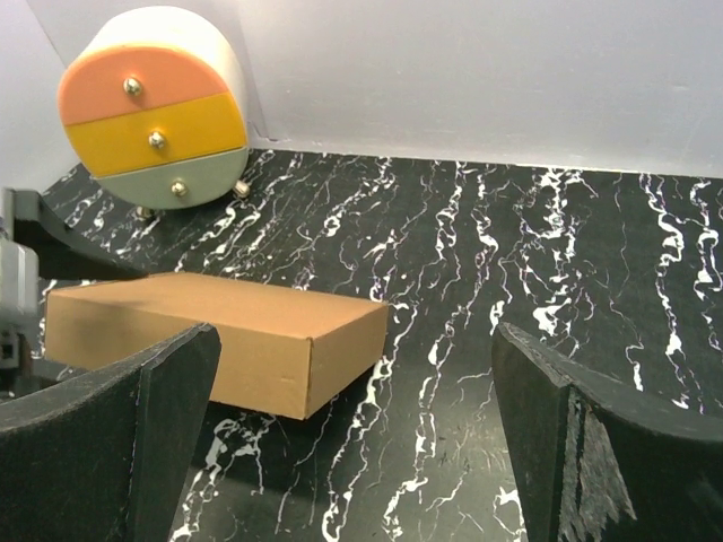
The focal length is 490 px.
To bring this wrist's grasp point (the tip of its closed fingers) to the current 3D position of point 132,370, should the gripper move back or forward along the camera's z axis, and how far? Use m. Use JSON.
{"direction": "back", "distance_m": 0.048}

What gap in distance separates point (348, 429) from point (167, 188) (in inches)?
17.93

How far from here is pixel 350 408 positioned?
48.8 centimetres

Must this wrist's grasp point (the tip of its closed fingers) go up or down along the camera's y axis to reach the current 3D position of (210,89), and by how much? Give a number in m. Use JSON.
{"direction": "up", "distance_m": 0.253}

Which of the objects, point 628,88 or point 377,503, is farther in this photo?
point 628,88

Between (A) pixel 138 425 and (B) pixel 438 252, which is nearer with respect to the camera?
(A) pixel 138 425

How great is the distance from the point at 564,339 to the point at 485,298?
98mm

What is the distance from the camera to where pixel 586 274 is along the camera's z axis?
1.841ft

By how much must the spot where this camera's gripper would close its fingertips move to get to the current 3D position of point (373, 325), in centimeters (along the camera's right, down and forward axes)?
(1.5, 3.5, 33.2)

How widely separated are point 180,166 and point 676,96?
2.207ft

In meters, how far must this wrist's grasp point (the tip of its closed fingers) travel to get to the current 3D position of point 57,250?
0.28

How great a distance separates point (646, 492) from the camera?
0.06 meters

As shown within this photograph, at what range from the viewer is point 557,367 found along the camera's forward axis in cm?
10.3

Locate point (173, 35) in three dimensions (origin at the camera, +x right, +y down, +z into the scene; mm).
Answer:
(-240, -301, 633)

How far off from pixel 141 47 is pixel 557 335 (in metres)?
0.59

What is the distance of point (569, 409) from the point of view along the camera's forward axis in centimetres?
8.9

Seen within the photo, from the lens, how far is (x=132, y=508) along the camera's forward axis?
0.319 feet

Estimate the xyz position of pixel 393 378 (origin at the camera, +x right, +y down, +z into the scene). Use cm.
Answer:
(3.4, 11.2, 50.5)

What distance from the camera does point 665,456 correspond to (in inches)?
2.37

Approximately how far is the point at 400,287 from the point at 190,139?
0.35 m

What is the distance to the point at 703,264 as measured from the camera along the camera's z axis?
21.43 inches

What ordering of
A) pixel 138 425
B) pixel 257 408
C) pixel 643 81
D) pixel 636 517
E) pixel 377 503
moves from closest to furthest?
pixel 636 517
pixel 138 425
pixel 257 408
pixel 377 503
pixel 643 81

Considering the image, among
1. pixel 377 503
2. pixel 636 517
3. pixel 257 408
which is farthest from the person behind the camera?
pixel 377 503

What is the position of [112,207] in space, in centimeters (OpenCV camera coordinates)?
(-41.0, -10.5, 81.8)

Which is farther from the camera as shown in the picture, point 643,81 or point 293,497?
point 643,81

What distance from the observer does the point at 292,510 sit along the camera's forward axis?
0.43 metres

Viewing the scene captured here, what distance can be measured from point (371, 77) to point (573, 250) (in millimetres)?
394
